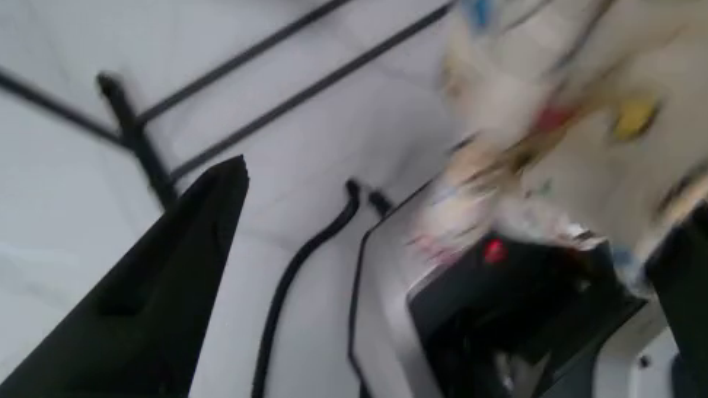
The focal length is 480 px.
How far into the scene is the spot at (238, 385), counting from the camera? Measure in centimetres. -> The depth is 82.5 cm.
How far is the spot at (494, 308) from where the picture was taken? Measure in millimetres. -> Somewhere near 593 mm.
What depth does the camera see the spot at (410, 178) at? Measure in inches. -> Close to 34.5 in.
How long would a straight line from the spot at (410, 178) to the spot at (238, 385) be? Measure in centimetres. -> Around 46.8 cm.
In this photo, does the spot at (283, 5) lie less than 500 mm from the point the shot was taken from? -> No
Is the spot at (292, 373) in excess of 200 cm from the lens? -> No
